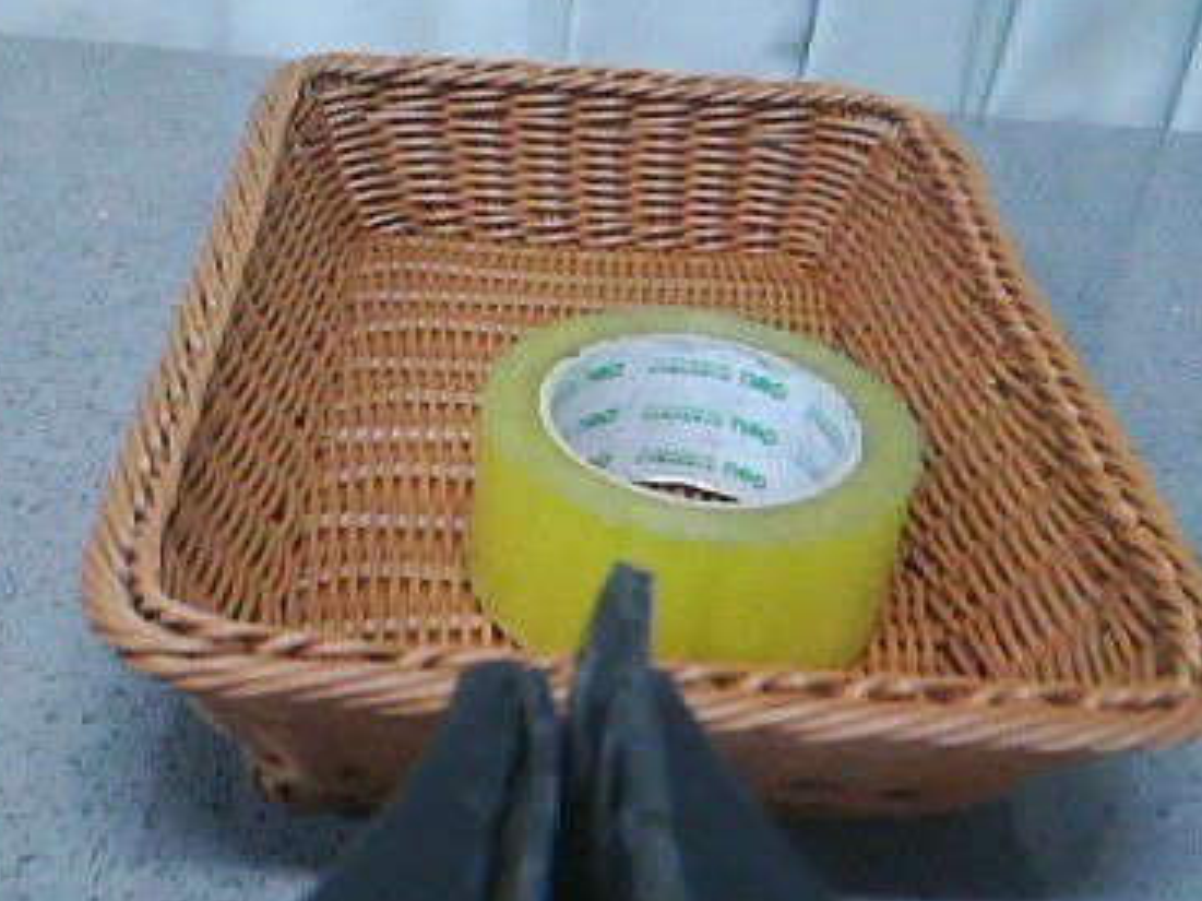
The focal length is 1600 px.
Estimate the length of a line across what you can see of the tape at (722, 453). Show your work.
Real size ≈ 10.1 cm
Edge pixels: (479, 471), (904, 498)
Size in pixels = √((904 - 479)² + (498 - 471)²) = 426 px
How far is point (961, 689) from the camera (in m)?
0.319
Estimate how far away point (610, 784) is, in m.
0.099
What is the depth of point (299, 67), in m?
0.569
